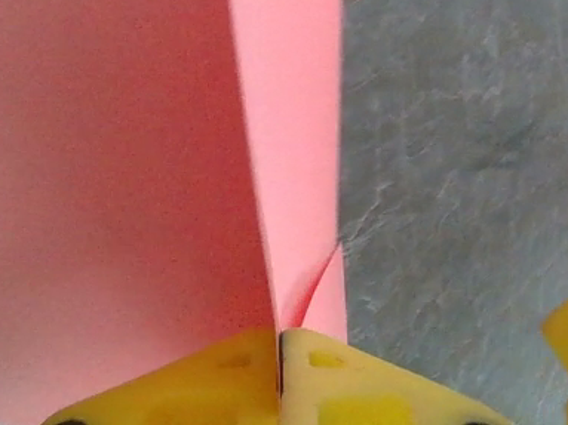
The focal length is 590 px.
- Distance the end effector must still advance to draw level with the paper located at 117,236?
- about 0.019 m
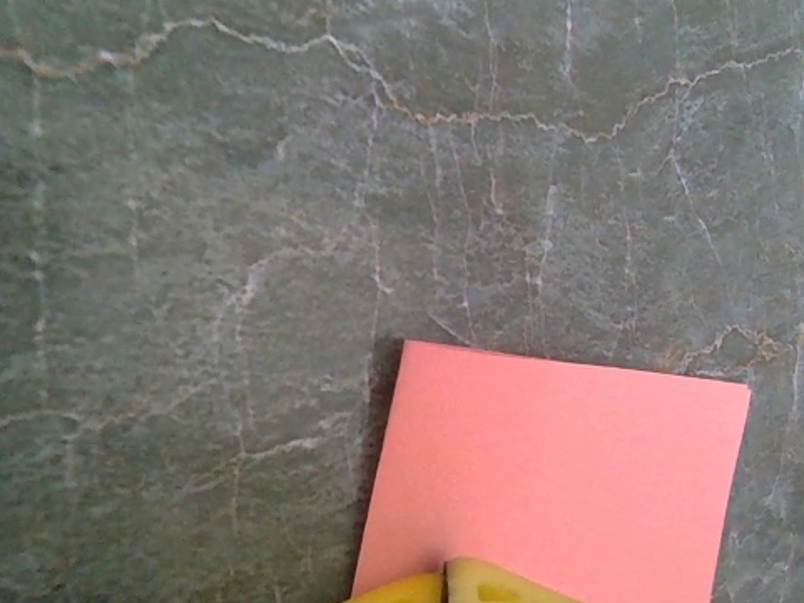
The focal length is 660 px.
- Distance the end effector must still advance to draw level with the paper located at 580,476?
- about 0.020 m
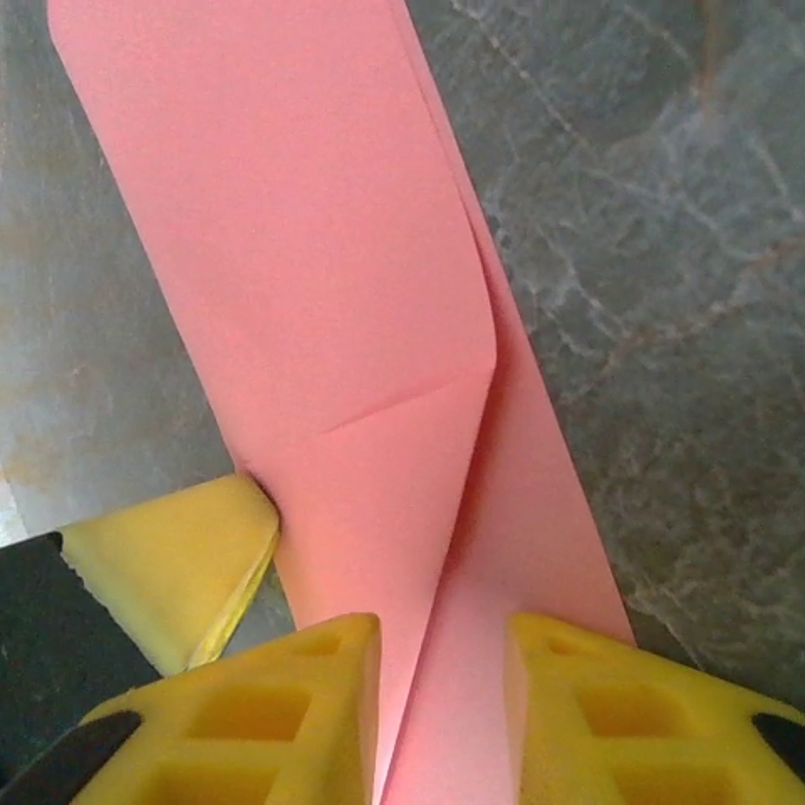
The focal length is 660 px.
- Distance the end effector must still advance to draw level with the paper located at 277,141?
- about 0.041 m
